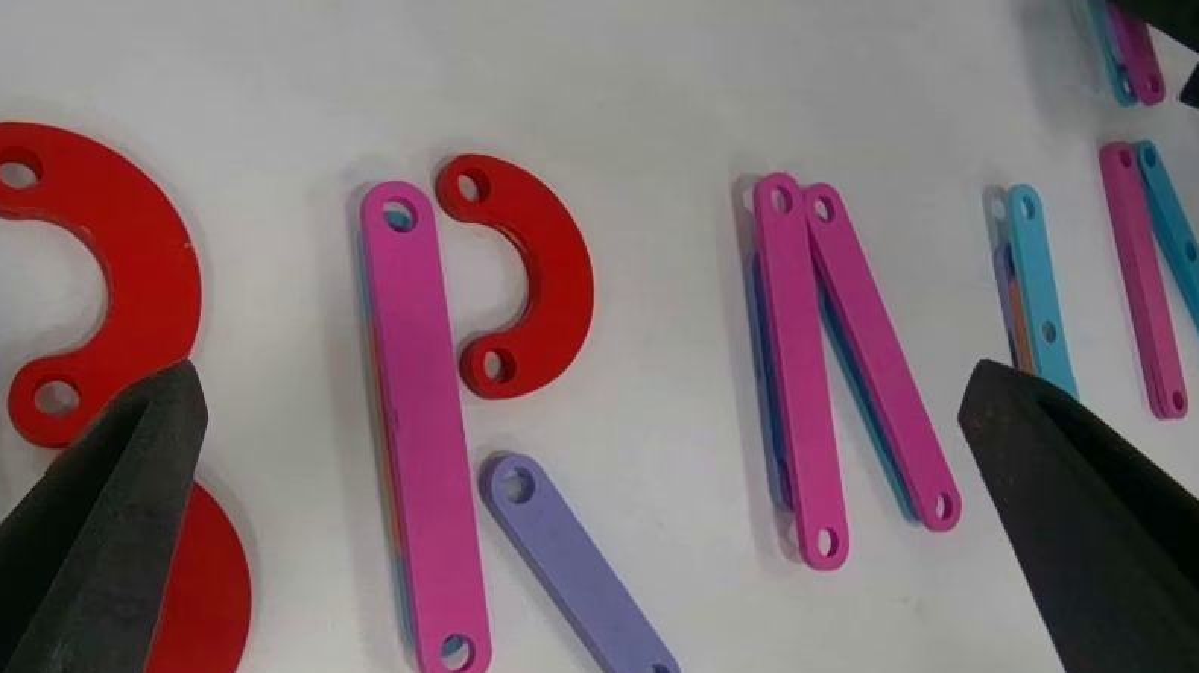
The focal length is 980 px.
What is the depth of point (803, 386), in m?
0.321
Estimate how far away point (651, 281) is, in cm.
30.7
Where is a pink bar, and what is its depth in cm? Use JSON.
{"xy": [423, 424], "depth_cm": 25.2}
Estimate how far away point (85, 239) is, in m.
0.221
